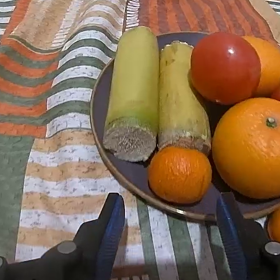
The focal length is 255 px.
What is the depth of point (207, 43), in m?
0.160
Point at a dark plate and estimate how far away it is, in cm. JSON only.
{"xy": [129, 176], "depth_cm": 16.3}
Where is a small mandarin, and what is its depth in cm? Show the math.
Location: (180, 174)
Endpoints: (150, 162), (208, 188)
Apparent size = sqrt((208 - 150)^2 + (188 - 162)^2) = 64 px
Actual size ≈ 3.7 cm
Distance = focal length * actual size / apparent size = 255 * 3.7 / 64 = 14.7 cm
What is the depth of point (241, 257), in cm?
7.9
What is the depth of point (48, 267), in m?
0.065
